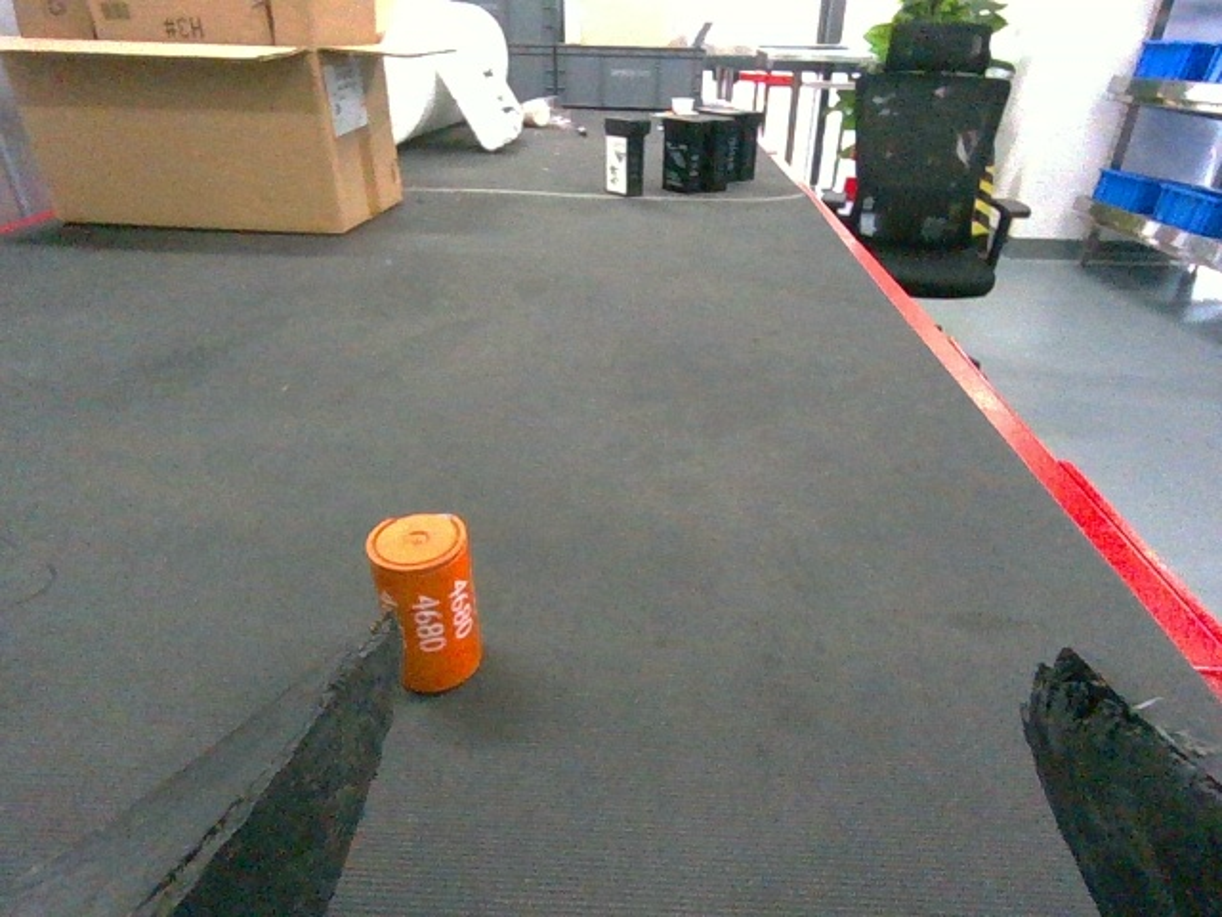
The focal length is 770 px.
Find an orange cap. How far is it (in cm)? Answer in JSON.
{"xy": [424, 604], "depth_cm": 34.2}
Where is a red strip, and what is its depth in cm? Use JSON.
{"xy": [1127, 562], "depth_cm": 48.5}
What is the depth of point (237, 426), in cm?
61.3
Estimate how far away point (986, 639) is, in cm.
41.9
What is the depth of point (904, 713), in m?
0.370
